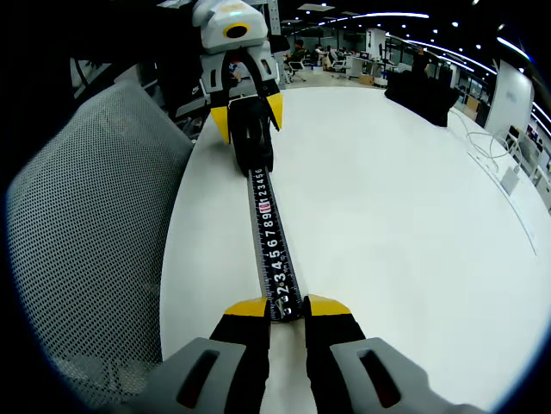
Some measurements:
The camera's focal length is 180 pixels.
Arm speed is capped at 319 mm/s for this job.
<question>Which one is less deep in the scene, the spot at <261, 69> or the spot at <402, 124>?</question>
<answer>The spot at <261, 69>.</answer>
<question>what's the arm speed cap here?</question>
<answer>319 mm/s</answer>
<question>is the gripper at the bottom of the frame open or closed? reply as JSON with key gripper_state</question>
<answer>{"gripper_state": "closed"}</answer>
<question>By what amount is the spot at <131, 248> deeper than the spot at <346, 303>?</question>
<answer>About 2.5 cm.</answer>
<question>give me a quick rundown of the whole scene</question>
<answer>Two grippers with yellow-tipped fingers are at a white table, with a black tape measure pulled out between them. The near one is at the free end of the tape and the far one is at the case. There's a grey chair-like surface on the left, a black item on the far right of the table, and an office with ceiling lights behind.</answer>
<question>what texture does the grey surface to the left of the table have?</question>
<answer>It has a fine mesh texture full of small holes.</answer>
